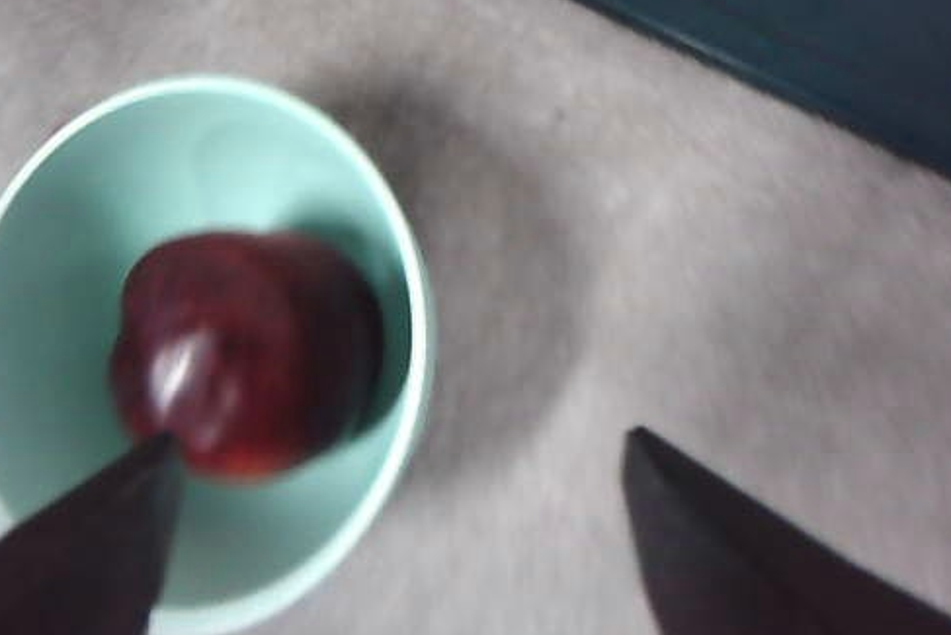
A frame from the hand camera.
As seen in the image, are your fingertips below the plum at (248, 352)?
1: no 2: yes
2
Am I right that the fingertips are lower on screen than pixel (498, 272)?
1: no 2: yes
2
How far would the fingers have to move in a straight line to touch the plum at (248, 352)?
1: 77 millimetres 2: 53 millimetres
1
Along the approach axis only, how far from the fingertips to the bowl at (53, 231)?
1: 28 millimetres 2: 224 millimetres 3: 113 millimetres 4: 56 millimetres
3
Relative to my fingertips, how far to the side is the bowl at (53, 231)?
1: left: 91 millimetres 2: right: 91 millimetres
1
